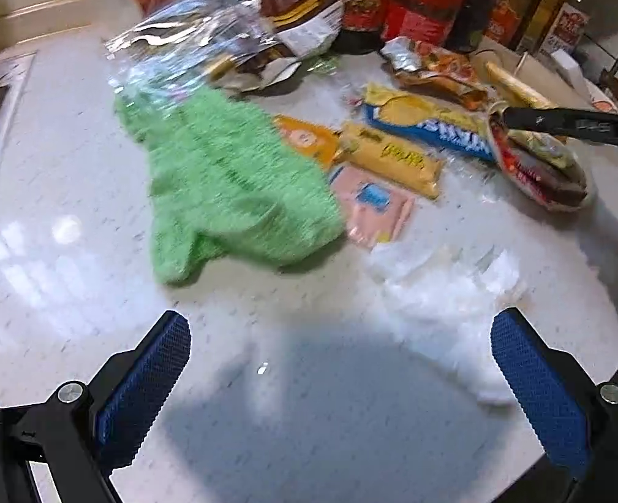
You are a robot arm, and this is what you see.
Comparing how far the green cloth near (230, 187) and the spot at (128, 72) are from the camera, the nearer is the green cloth near (230, 187).
From the green cloth near (230, 187) to the spot at (128, 72) it is 17.9 cm.
In the depth comparison of the spot at (130, 498) and the spot at (108, 394), the closer one is the spot at (108, 394).
Of the two, the spot at (190, 107) and the spot at (244, 368), the farther is the spot at (190, 107).
